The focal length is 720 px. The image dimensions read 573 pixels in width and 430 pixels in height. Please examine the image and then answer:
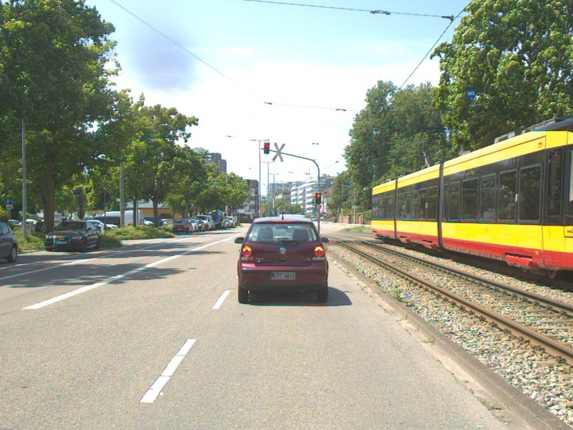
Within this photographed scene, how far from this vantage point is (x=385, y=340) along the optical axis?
8821 millimetres

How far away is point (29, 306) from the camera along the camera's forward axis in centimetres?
1199

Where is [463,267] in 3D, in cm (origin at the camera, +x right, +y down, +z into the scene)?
(537, 152, 2174)

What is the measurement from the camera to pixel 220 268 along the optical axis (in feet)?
69.5

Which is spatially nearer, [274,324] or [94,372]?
[94,372]

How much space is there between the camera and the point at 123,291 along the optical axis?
1457 centimetres

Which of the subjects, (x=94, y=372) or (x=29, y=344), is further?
(x=29, y=344)

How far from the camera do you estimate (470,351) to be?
769 centimetres

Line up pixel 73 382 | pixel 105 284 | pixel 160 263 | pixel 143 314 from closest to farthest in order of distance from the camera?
pixel 73 382 → pixel 143 314 → pixel 105 284 → pixel 160 263

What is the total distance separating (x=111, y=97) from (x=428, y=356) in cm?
3278

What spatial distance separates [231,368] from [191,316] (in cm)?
369

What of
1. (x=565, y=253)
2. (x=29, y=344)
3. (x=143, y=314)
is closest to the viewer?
(x=29, y=344)

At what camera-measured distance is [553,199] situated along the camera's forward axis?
1525cm

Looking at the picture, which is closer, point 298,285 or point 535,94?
point 298,285

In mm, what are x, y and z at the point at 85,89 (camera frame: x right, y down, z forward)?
(-9372, -5583, 33628)

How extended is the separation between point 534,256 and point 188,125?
189 feet

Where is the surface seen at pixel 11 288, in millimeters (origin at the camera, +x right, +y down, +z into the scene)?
(-5973, 1519, 15690)

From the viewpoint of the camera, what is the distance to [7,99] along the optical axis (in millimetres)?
29909

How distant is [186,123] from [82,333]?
203ft

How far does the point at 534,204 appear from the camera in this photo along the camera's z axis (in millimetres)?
16756

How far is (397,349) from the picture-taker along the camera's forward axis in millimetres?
8202

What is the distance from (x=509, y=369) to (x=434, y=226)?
20578 mm

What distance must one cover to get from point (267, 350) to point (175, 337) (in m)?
1.43
